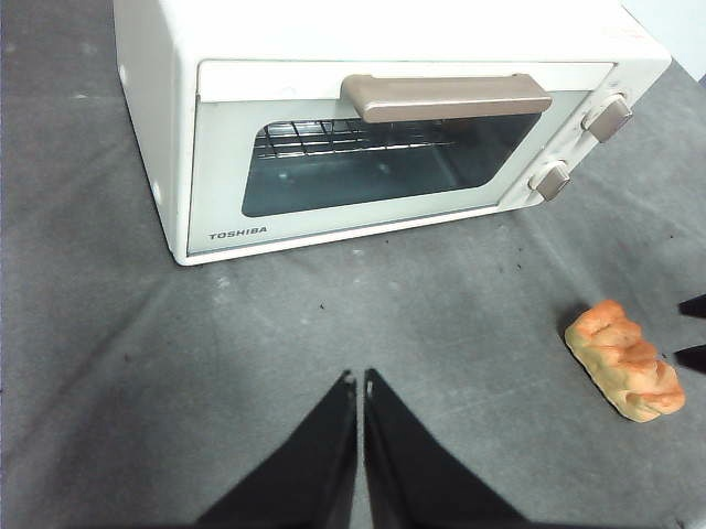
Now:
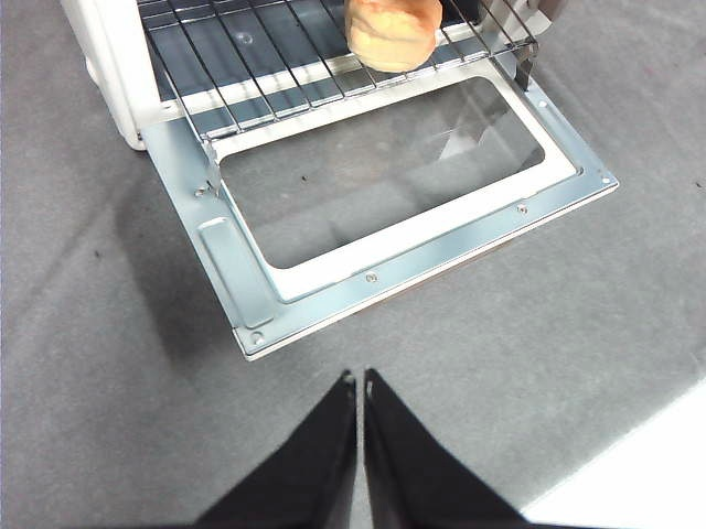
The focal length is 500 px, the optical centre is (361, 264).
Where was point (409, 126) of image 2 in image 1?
[418, 269]
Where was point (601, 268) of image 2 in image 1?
[579, 425]
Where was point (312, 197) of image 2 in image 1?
[328, 326]
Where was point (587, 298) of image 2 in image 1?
[566, 453]
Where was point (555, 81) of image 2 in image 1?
[544, 245]
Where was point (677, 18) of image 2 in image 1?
[649, 202]
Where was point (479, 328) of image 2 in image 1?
hidden
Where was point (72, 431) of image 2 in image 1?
out of view
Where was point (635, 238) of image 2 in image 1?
[609, 399]
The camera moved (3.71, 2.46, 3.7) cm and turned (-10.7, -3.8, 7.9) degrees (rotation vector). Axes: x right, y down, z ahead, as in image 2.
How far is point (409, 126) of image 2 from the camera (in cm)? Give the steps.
In image 1: (418, 269)
Lens distortion: small
Without the rotation = (418, 269) rotated by (10.7, 3.8, -7.9) degrees = (447, 164)
Parallax in x = 447 - 409 = 38 px
Pixels from centre = 447 - 361 = 86 px
Depth = (focal length * move right - pixels from centre * move ahead) / parallax = (500 * 3.71 - 86 * 3.7) / 38 = (1855 - 318.2) / 38 = 1536.8 / 38 = 40.4 cm
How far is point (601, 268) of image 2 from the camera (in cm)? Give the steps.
In image 1: (579, 425)
Lens distortion: small
Without the rotation = (579, 425) rotated by (10.7, 3.8, -7.9) degrees = (625, 297)
Parallax in y = 297 - 268 = 29 px
Pixels from centre = 297 - 264 = 33 px
Depth = (focal length * move down - pixels from centre * move ahead) / parallax = (500 * 2.46 - 33 * 3.7) / 29 = (1230 - 122.1) / 29 = 1107.9 / 29 = 38.2 cm
